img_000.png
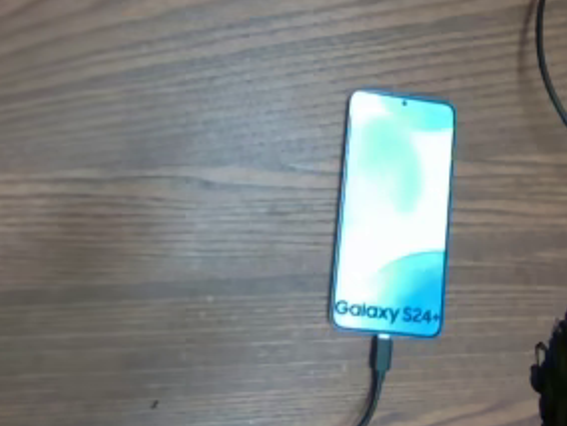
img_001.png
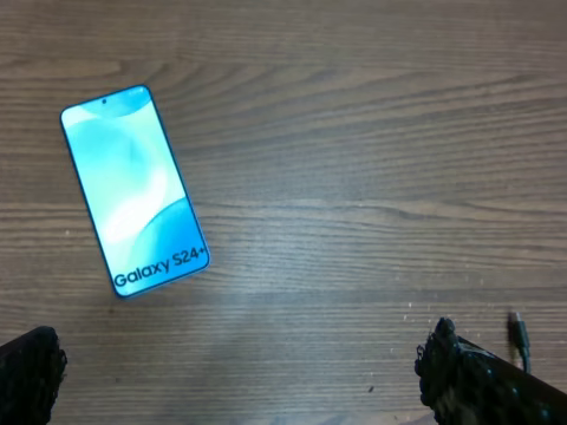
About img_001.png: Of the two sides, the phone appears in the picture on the left.
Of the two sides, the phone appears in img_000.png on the right.
